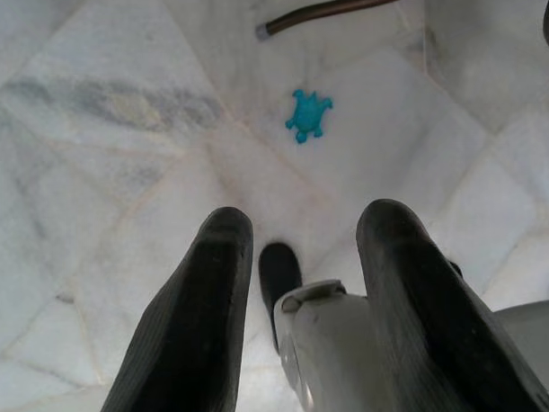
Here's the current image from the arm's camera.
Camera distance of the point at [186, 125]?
65.1 cm

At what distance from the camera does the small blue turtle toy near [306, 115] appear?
63.6 cm

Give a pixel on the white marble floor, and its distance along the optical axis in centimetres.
[108, 168], 64.9 cm

